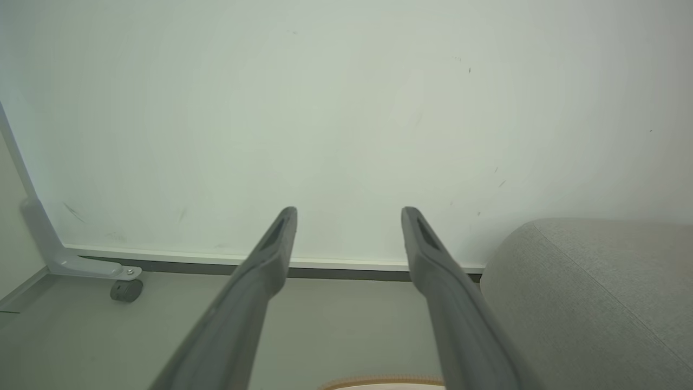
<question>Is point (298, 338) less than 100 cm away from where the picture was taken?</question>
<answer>Yes</answer>
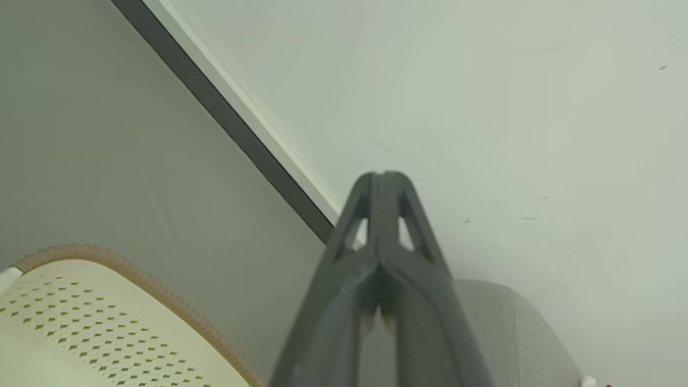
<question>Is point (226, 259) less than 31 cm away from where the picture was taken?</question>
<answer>No</answer>
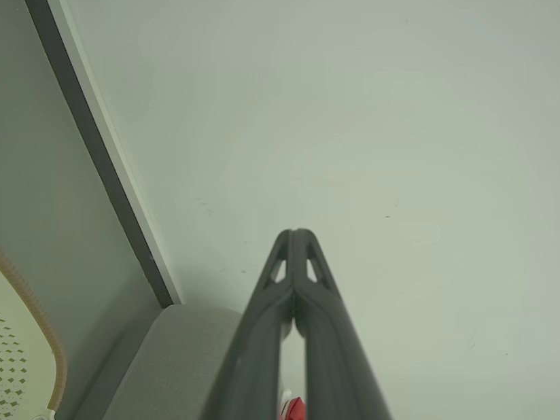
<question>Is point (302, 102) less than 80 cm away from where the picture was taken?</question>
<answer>Yes</answer>
